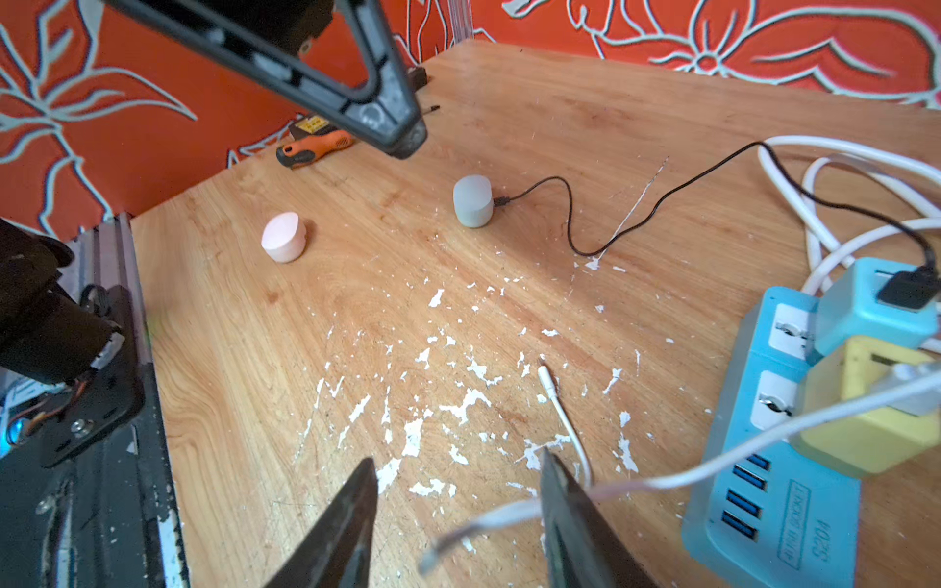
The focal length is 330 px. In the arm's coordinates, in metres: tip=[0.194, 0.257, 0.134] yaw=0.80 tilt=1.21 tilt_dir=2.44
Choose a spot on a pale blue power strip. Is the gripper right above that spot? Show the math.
Pale blue power strip: at (772, 517)
Going straight down, the gripper lands at: (499, 538)
Offset right in the image ≈ 0.124 m
Offset up in the image ≈ 0.002 m
Image right, in the arm's axes = (cos(yaw), sin(yaw)) = (cos(0.80), sin(0.80)) = (0.697, 0.717)
Image up, in the arm's axes = (-sin(yaw), cos(yaw)) = (-0.717, 0.697)
Move = offset right * image right + offset up * image up = 0.124 * (0.697, 0.717) + 0.002 * (-0.717, 0.697) = (0.085, 0.090) m
Target = tip + move = (0.194, 0.257) + (0.085, 0.090) = (0.279, 0.347) m
Length of the move = sqrt(0.085^2 + 0.090^2) = 0.124 m
Lined up (within 0.02 m)? 0.124 >= 0.02, so no
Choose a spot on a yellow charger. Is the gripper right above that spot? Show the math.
Yellow charger: at (851, 446)
Going straight down, the gripper lands at: (499, 538)
Offset right in the image ≈ 0.152 m
Offset up in the image ≈ 0.020 m
Image right, in the arm's axes = (cos(yaw), sin(yaw)) = (cos(0.80), sin(0.80)) = (0.697, 0.717)
Image up, in the arm's axes = (-sin(yaw), cos(yaw)) = (-0.717, 0.697)
Move = offset right * image right + offset up * image up = 0.152 * (0.697, 0.717) + 0.020 * (-0.717, 0.697) = (0.092, 0.123) m
Target = tip + move = (0.194, 0.257) + (0.092, 0.123) = (0.286, 0.380) m
Length of the move = sqrt(0.092^2 + 0.123^2) = 0.154 m
Lined up (within 0.02 m)? 0.154 >= 0.02, so no
